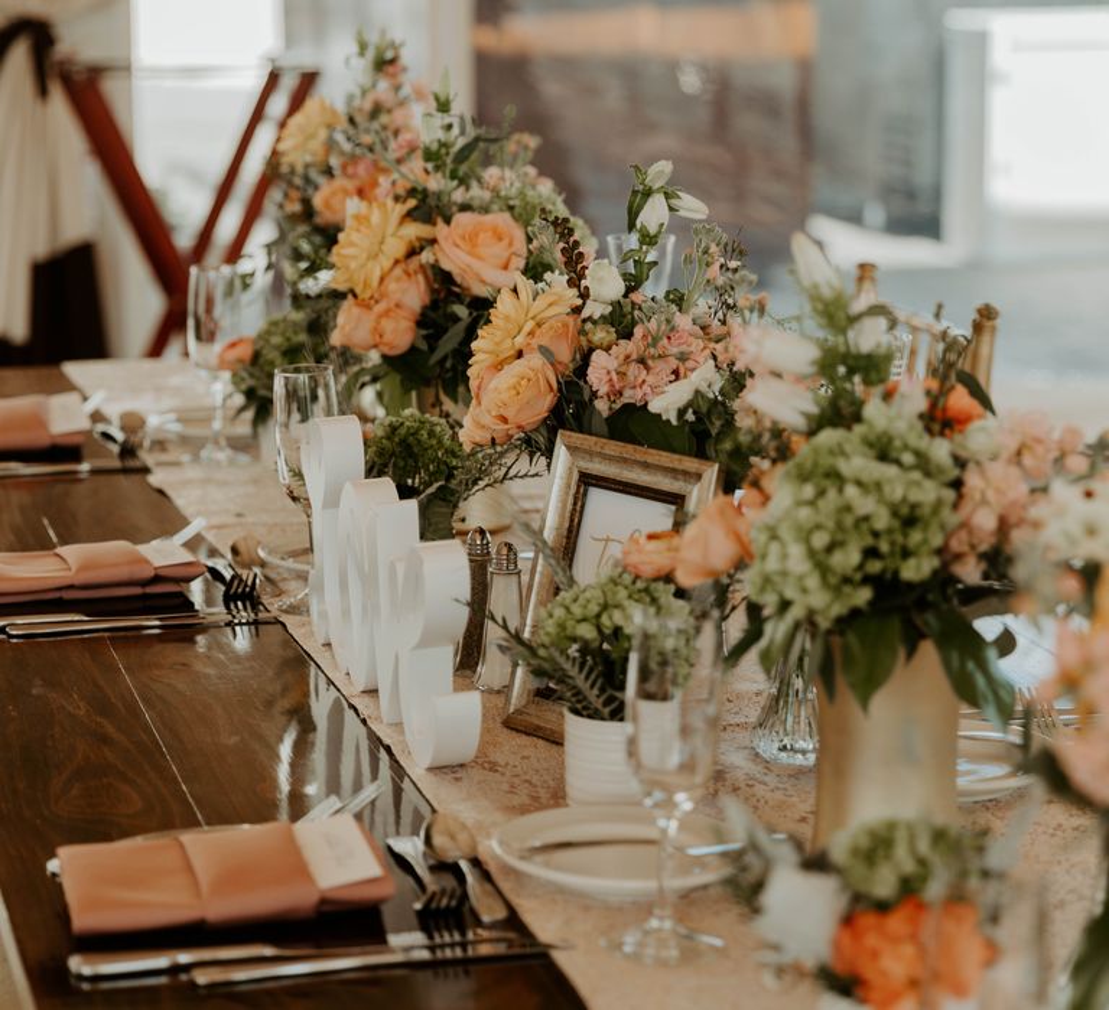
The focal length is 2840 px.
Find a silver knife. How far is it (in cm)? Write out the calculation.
Position in the image: (251, 951)
Endpoints: (70, 968), (524, 938)
Span in the image = √((524 − 70)² + (968 − 938)²) = 455 px
Real span ≈ 26.7 cm
Distance = focal length × real span / span in the image = 2840 × 26.7 / 455 = 166.7 cm
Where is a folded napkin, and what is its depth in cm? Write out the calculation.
Position in the image: (223, 877)
Endpoints: (64, 889), (384, 863)
Span in the image = √((384 − 64)² + (889 − 863)²) = 321 px
Real span ≈ 19.6 cm
Distance = focal length × real span / span in the image = 2840 × 19.6 / 321 = 173.4 cm
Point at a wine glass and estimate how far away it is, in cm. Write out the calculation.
Position in the image: (672, 756)
Endpoints: (663, 961), (677, 621)
Span in the image = √((677 − 663)² + (961 − 621)²) = 340 px
Real span ≈ 19.9 cm
Distance = focal length × real span / span in the image = 2840 × 19.9 / 340 = 166.2 cm
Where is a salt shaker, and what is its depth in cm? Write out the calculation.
Position in the image: (504, 615)
Endpoints: (491, 690), (510, 544)
Span in the image = √((510 − 491)² + (690 − 544)²) = 147 px
Real span ≈ 11.3 cm
Distance = focal length × real span / span in the image = 2840 × 11.3 / 147 = 218.3 cm
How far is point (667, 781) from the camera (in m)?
1.640
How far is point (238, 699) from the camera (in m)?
2.171
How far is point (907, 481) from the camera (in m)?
1.649
